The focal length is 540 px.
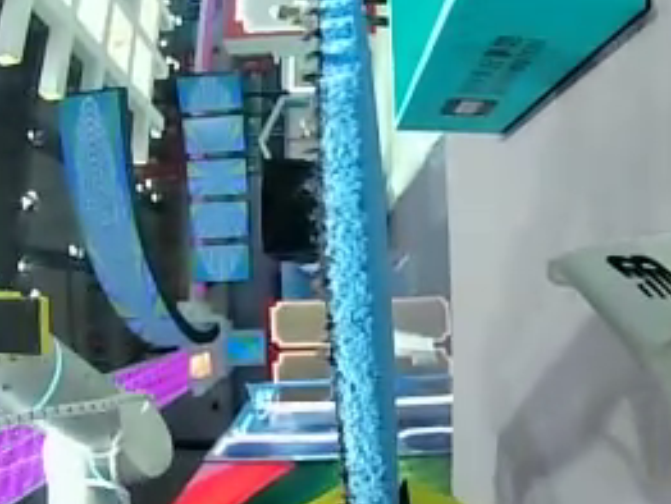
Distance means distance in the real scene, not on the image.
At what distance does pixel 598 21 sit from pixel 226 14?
26.550 ft

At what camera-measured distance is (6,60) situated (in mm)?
5893

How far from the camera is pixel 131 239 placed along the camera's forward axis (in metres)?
7.357

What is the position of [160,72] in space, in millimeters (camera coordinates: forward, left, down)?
(7917, 2776, -2822)

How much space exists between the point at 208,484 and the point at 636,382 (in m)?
6.559

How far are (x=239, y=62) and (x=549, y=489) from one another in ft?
26.340

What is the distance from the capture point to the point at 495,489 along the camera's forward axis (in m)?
0.700

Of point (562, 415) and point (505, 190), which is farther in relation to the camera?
point (505, 190)

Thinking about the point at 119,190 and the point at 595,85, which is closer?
the point at 595,85

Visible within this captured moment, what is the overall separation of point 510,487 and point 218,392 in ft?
25.351

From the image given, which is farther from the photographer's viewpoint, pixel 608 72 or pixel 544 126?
pixel 544 126

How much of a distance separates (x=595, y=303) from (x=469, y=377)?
0.793 metres

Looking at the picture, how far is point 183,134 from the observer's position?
24.818 ft

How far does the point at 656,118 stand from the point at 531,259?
279 millimetres

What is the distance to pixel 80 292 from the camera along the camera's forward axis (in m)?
7.686

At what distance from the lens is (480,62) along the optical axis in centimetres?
43.8

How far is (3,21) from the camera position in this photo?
5.749m

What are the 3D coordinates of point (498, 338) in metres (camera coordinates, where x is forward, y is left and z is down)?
(0.705, -0.219, 0.117)

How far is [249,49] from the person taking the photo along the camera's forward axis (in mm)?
7458

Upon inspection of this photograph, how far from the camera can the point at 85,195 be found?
7.135 metres

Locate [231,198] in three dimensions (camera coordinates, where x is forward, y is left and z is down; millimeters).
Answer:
(7615, 1477, -772)

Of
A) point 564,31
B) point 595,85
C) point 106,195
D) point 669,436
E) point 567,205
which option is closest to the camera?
point 669,436

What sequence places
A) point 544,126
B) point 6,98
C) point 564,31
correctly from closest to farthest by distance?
point 564,31 → point 544,126 → point 6,98
